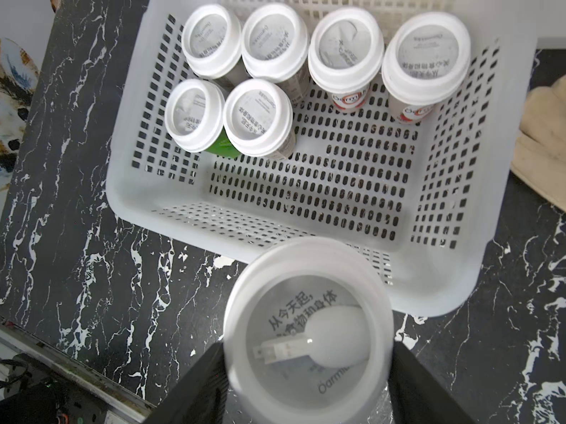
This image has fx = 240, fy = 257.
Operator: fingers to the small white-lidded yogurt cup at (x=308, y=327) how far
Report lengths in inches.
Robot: 0.7 in.
